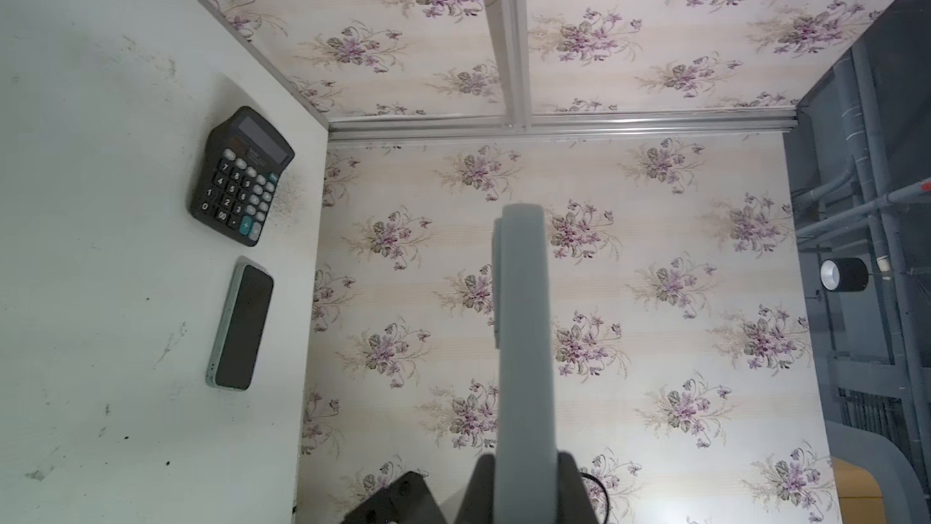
Reading the picture upward from its lower edge, which comes last, the calculator or the phone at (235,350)? Format: JSON
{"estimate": "the calculator"}
Which of the phone or the calculator would a wiper moving downward from the image's top border reach sooner? Format: JSON
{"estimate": "the calculator"}
Within the frame, could more equal-width items be lined up side by side to the right of the calculator than to its left? Format: JSON
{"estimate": "yes"}
